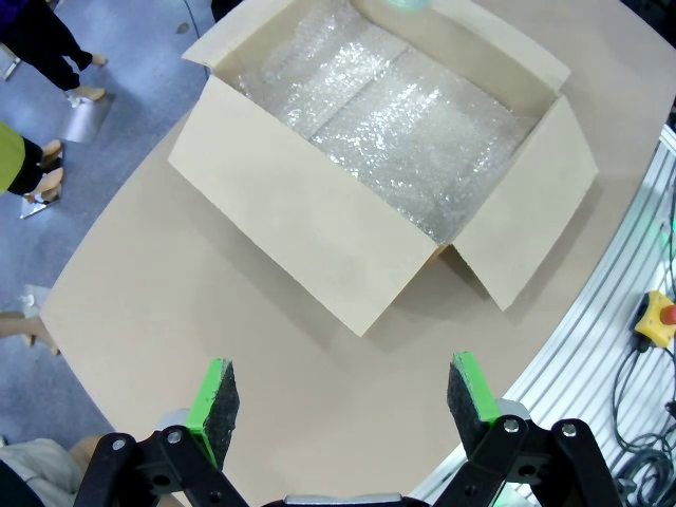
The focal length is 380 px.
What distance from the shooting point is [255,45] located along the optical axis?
45.8 centimetres

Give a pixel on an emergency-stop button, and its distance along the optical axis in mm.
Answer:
[658, 314], 502 mm

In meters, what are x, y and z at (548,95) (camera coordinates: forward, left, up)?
(0.397, -0.262, 0.204)

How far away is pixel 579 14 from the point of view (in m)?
0.51

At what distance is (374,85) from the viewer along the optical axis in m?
0.50

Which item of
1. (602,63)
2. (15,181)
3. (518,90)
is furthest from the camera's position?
(15,181)

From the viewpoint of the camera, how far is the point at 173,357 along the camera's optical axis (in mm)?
474

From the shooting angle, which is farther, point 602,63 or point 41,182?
point 41,182

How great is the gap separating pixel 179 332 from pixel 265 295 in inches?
5.25

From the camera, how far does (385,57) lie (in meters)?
0.51

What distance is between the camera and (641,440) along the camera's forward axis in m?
0.51

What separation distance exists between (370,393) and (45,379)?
1.74 meters

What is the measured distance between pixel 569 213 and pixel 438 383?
266 millimetres

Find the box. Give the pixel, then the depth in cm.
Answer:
(317, 226), 40.5 cm

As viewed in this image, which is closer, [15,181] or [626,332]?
[626,332]

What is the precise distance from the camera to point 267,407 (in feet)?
1.49

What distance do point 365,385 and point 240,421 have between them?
0.17 m

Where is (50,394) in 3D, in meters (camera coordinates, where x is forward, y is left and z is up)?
(1.358, 1.351, -0.635)

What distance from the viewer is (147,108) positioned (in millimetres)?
1562
